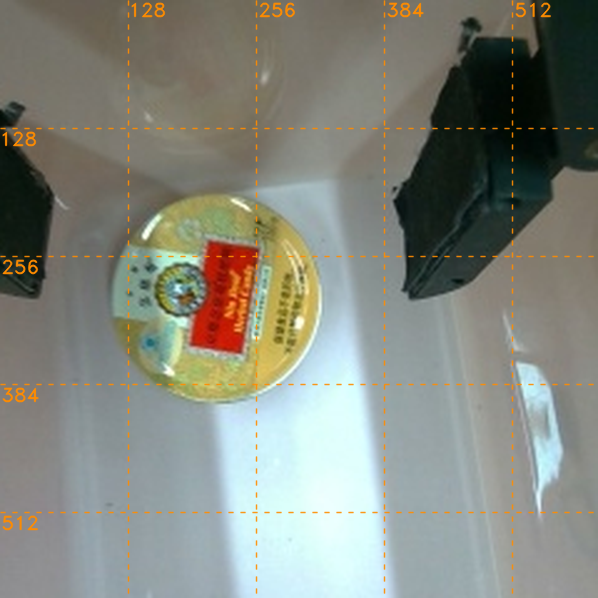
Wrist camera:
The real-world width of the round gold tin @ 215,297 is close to 68 mm.
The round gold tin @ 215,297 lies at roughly 178 mm from the camera.
